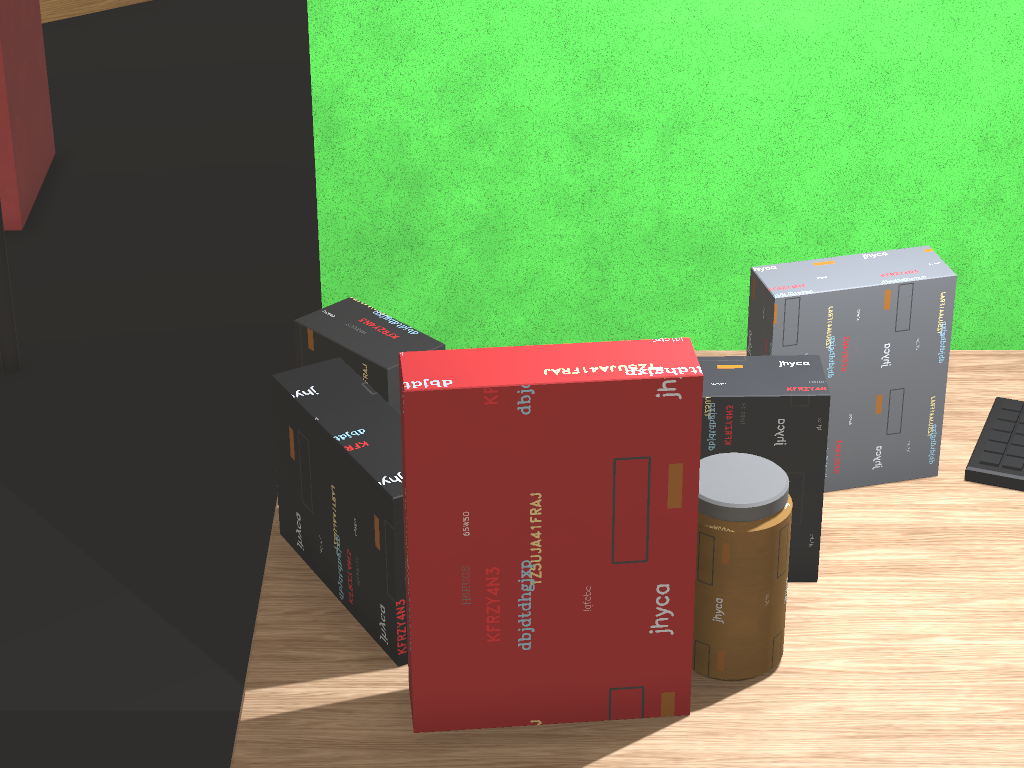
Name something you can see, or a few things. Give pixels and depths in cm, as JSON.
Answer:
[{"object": "jar", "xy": [740, 566], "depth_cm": 169.1}]

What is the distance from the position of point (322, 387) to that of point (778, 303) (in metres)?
0.363

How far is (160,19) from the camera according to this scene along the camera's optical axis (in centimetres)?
501.1

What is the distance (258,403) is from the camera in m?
3.582

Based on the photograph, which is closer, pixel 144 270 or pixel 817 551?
pixel 817 551

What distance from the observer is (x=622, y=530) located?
1.628 meters

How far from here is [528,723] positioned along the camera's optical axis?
5.577 ft

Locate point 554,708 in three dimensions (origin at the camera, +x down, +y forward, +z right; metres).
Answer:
(0.230, 1.696, 0.030)

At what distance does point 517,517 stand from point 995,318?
3.437 feet

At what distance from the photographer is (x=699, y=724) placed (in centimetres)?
170.2

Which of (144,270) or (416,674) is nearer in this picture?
(416,674)

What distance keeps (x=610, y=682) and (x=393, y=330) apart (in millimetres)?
492

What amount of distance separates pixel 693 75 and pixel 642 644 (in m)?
0.869

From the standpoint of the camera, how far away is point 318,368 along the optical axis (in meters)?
1.859

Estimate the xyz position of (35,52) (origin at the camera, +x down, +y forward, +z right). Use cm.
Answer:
(-58.5, 421.6, -84.1)

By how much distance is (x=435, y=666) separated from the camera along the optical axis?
1.668m

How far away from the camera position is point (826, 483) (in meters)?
1.970

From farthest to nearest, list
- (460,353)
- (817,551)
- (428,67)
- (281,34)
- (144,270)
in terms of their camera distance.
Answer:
(281,34) > (144,270) > (428,67) > (817,551) > (460,353)
